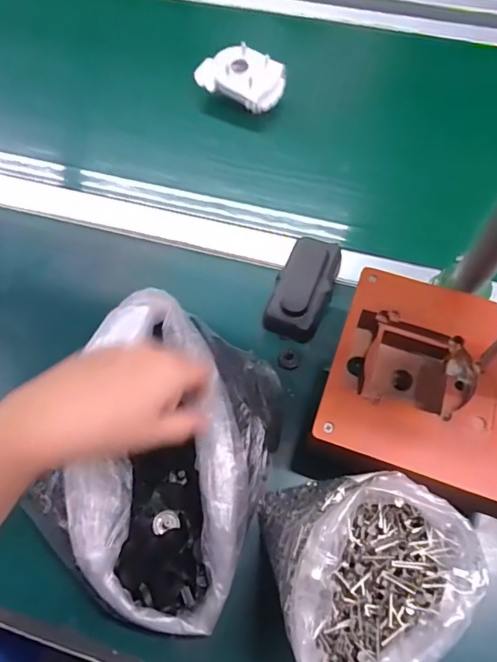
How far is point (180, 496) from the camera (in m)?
0.312
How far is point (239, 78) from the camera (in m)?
0.543
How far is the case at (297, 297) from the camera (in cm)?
44.5
